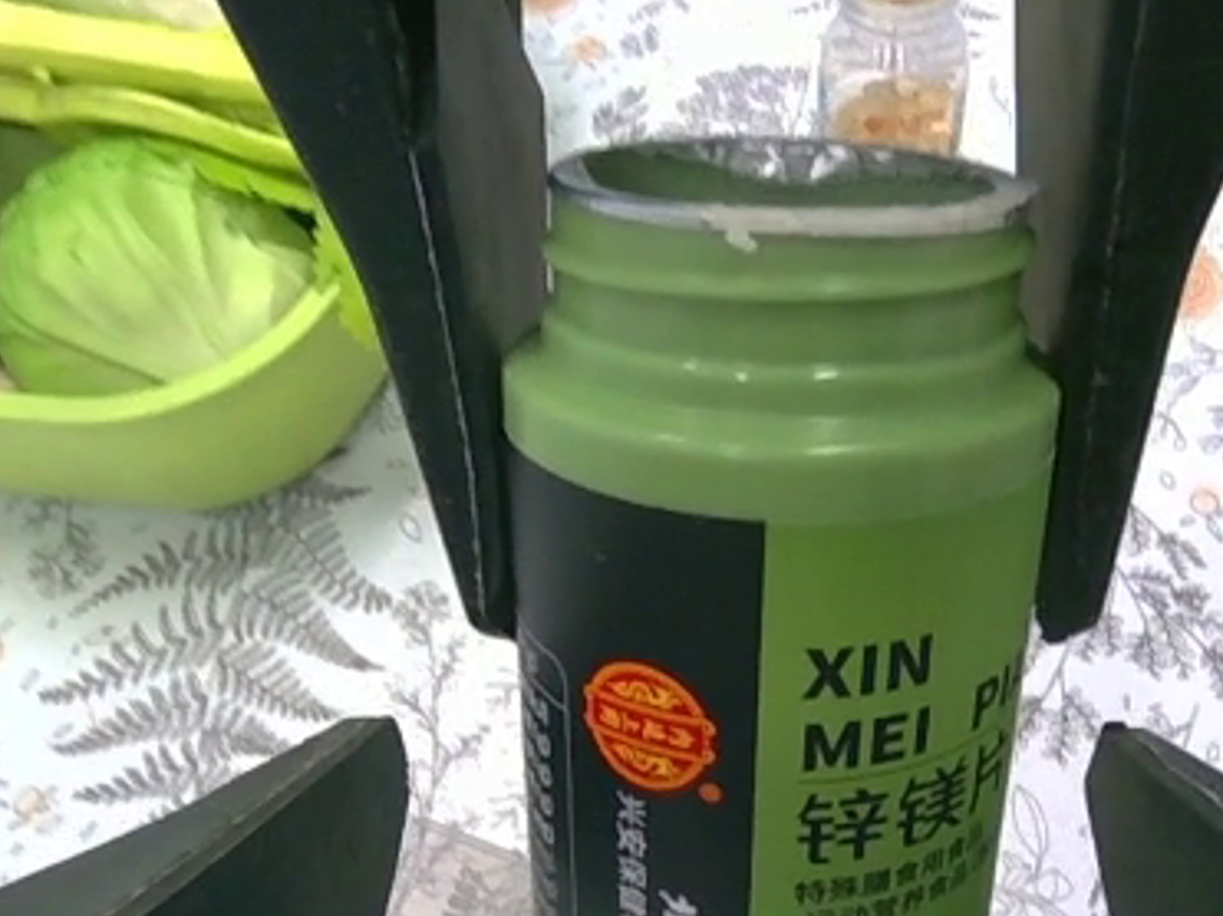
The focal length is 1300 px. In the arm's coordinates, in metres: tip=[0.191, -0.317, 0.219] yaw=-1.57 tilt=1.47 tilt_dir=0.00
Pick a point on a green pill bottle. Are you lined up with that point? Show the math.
Green pill bottle: at (779, 406)
Going straight down, the gripper lands at: (746, 754)
Offset right in the picture ≈ 0.004 m
Offset up in the picture ≈ -0.003 m
Picture right, in the arm's axes = (cos(yaw), sin(yaw)) = (cos(-1.57), sin(-1.57)) = (0.001, -1.000)
Picture up, in the arm's axes = (-sin(yaw), cos(yaw)) = (1.000, 0.001)
Move = offset right × picture right + offset up × picture up = 0.004 × (0.001, -1.000) + (-0.003) × (1.000, 0.001) = (-0.003, -0.004) m
Goal = tip + move = (0.191, -0.317) + (-0.003, -0.004) = (0.188, -0.321) m
Distance to move = √((-0.003)² + (-0.004)²) = 0.005 m
Lined up (within 0.02 m)? 0.005 < 0.02, so yes
